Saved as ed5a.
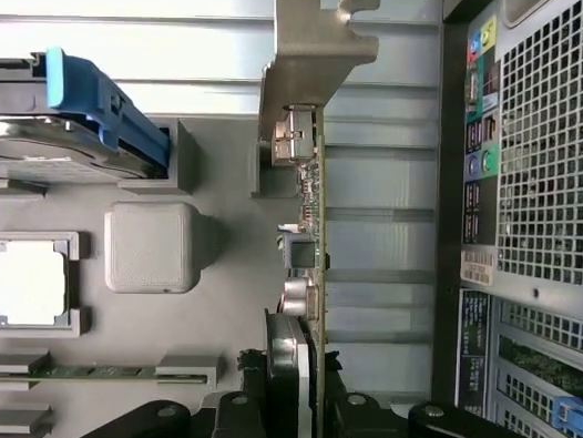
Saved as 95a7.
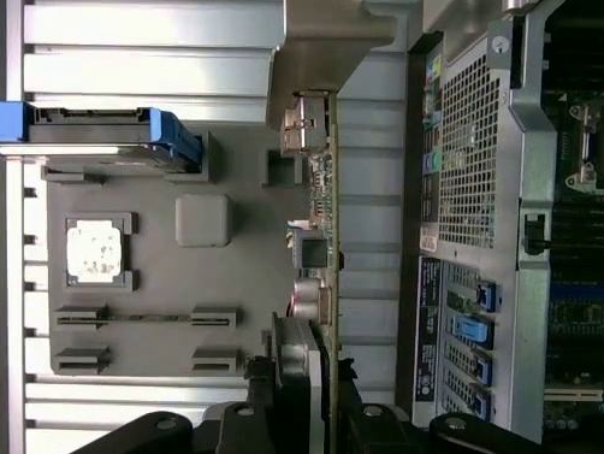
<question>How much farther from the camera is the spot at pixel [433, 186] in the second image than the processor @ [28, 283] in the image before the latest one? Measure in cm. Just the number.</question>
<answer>11.0</answer>
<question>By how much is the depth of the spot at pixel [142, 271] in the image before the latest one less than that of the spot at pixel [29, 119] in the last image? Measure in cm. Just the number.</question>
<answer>10.2</answer>
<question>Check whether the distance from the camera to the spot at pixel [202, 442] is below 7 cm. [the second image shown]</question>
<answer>No.</answer>
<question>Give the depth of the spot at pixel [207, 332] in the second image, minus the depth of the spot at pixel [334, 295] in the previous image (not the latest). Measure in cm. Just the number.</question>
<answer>10.9</answer>
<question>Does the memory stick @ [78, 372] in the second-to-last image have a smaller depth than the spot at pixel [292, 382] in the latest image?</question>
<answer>No.</answer>
